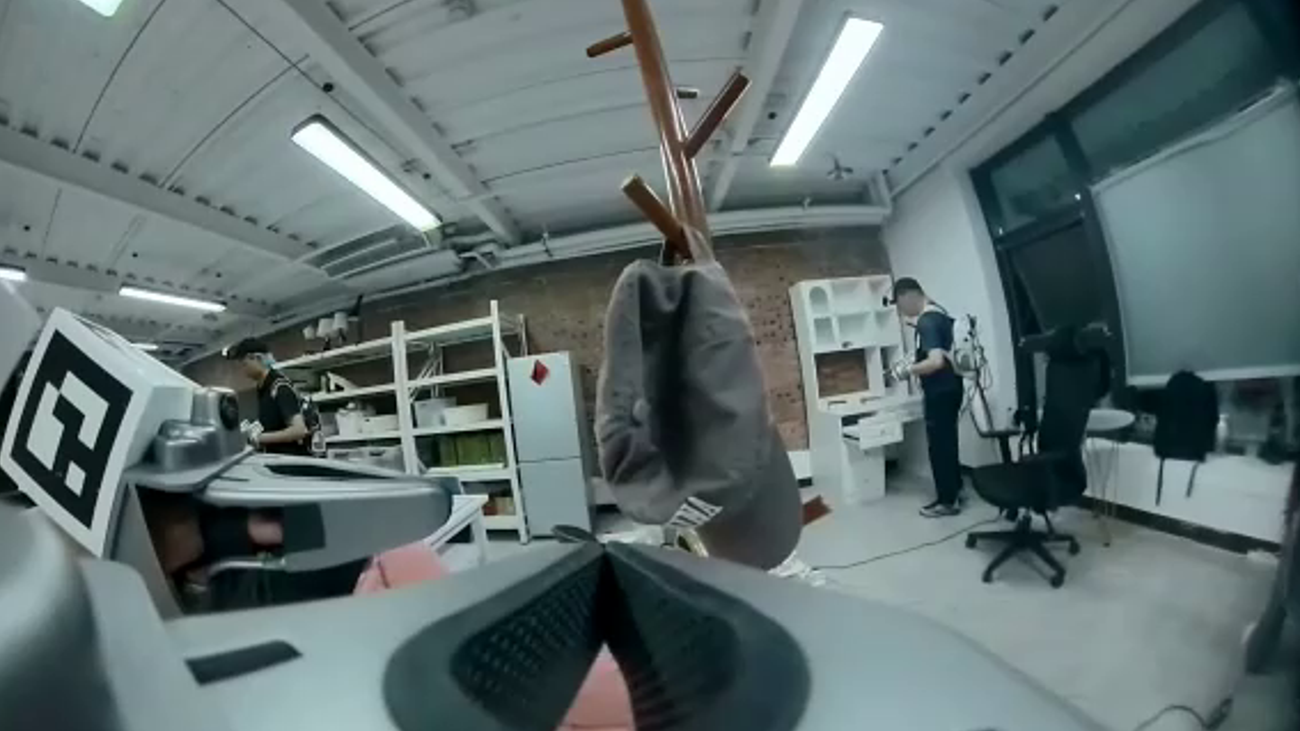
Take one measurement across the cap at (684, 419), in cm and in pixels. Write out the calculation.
True size ~ 12.1 cm
Edge pixels: (599, 445), (764, 396)
Apparent size = sqrt((764 - 599)**2 + (445 - 396)**2) = 172 px
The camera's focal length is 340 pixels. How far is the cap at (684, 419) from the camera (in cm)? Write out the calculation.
Depth = focal length * true size / apparent size = 340 * 12.1 / 172 = 23.9 cm
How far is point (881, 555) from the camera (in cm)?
150.0
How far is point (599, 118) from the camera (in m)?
1.810
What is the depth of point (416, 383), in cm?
265.3
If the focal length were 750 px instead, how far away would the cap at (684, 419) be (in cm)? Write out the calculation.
Depth = focal length * true size / apparent size = 750 * 12.1 / 172 = 52.8 cm
